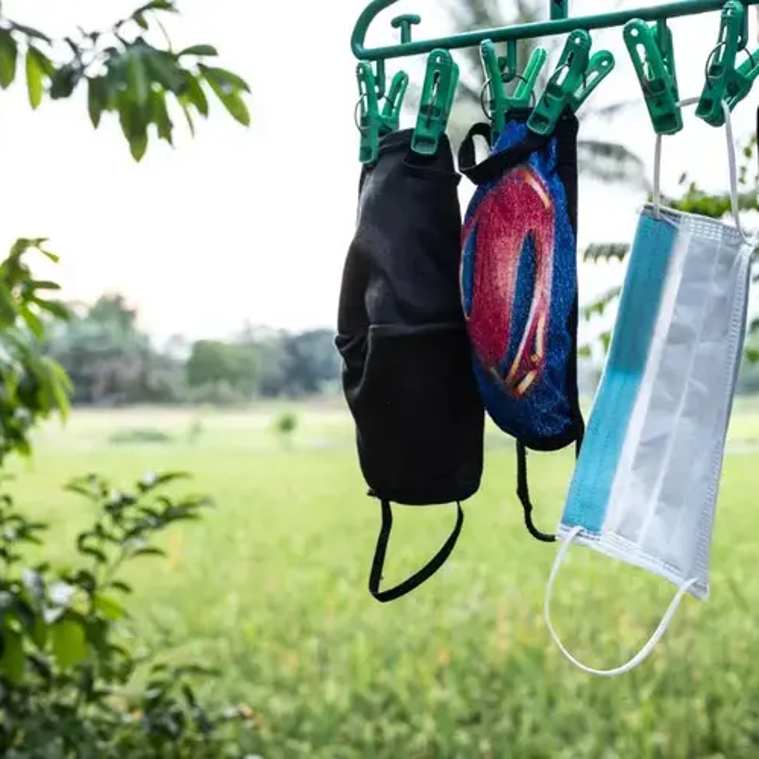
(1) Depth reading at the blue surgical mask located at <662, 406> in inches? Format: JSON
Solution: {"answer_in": 31.7}
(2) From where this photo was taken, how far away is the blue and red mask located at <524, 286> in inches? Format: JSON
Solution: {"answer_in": 32.2}
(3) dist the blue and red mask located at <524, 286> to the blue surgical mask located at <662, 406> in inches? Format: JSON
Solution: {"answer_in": 3.5}
